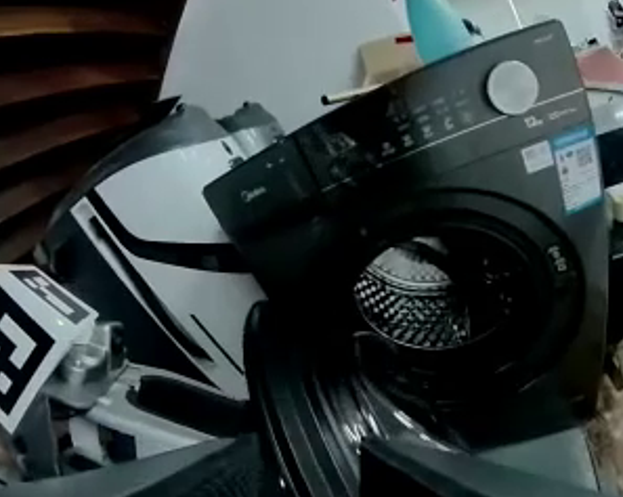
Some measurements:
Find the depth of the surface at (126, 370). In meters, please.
0.195 m.
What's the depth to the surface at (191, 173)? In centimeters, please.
76.6 cm.
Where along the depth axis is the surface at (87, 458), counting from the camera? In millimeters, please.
138 mm.
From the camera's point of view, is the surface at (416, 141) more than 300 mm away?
Yep.
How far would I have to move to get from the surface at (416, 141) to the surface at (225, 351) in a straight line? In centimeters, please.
74.2 cm.
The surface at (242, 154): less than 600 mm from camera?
Nope.
